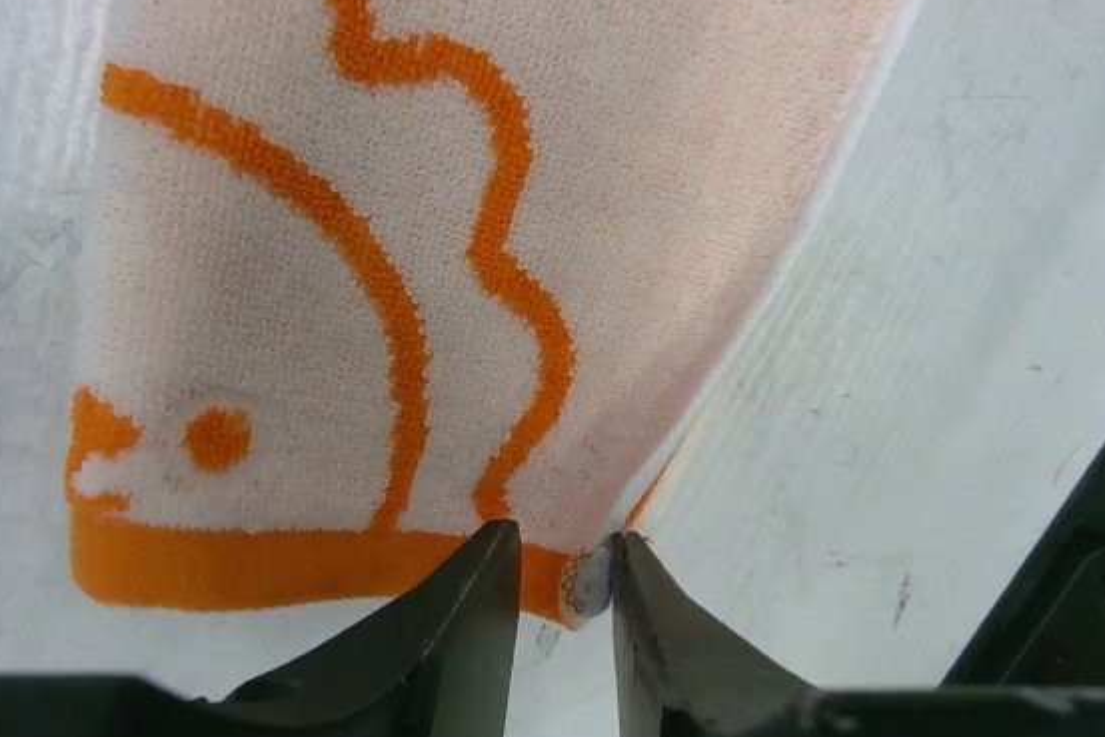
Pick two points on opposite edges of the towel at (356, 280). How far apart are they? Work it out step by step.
Physical span ≈ 12.5 cm
Endpoints: (81, 269), (762, 297)
Span in the image = sqrt((762 - 81)^2 + (297 - 269)^2) = 682 px
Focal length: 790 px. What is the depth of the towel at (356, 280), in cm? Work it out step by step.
Depth = focal length * physical span / span in the image = 790 * 12.5 / 682 = 14.5 cm
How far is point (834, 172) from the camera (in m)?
0.161
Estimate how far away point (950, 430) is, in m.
0.203
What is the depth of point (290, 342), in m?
0.135
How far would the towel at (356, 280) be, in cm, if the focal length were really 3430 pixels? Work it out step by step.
Depth = focal length * physical span / span in the image = 3430 * 12.5 / 682 = 62.9 cm
